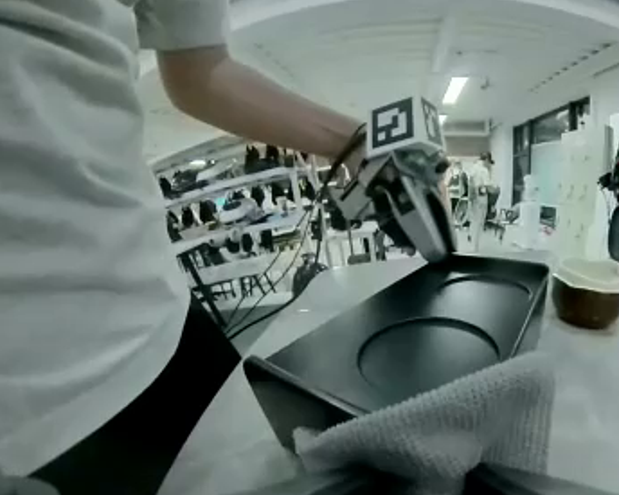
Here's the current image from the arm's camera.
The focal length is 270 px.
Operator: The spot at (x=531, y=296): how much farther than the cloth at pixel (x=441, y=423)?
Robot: 9.3 centimetres
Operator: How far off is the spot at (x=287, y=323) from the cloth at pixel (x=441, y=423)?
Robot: 34.5 centimetres
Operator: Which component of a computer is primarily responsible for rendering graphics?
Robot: The graphics processing unit (GPU)
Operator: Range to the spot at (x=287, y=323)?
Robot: 39.7 centimetres
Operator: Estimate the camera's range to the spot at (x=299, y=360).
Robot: 15.0 centimetres
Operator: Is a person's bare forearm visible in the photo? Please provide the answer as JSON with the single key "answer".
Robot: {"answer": "yes"}
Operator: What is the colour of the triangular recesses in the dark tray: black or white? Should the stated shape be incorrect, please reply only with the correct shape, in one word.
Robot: Circular
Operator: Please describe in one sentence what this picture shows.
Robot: A person in a white shirt holds a device bearing a black-and-white square marker over a dark tray on a white table, with a textured cloth in the foreground and a busy, brightly lit room behind.
